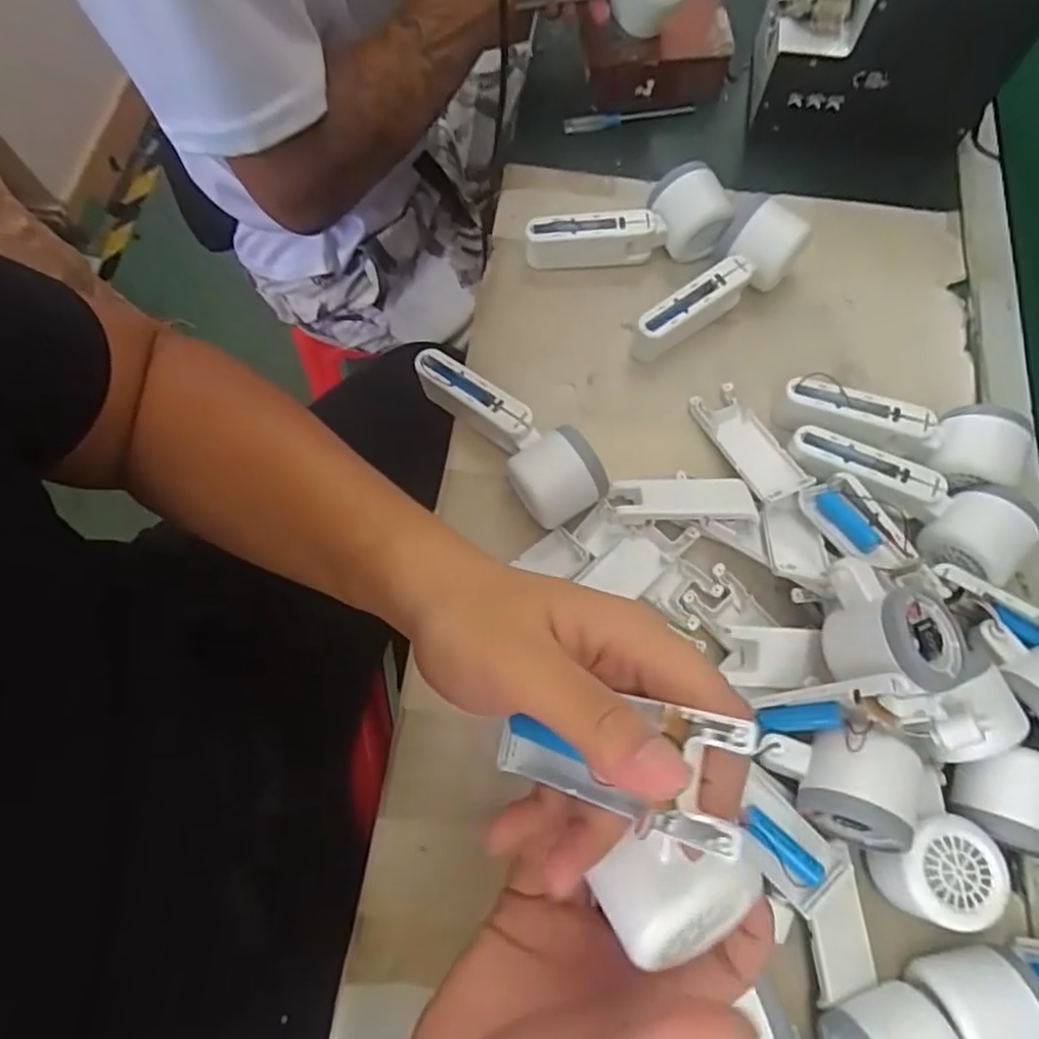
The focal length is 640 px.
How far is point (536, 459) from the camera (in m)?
0.441
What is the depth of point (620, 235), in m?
0.499
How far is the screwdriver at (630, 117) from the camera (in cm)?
59.8
